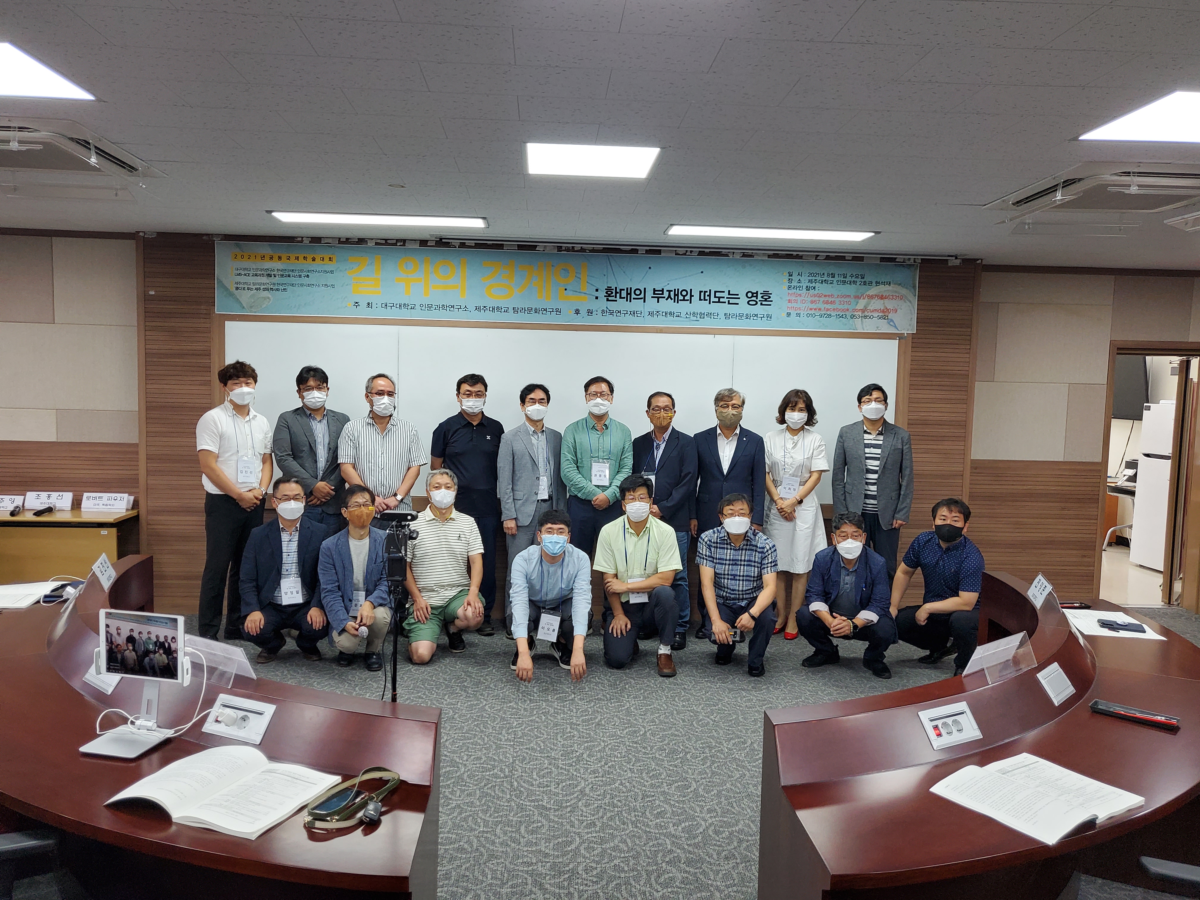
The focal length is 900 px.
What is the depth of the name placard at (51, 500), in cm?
622.5
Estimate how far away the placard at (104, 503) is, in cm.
618.3
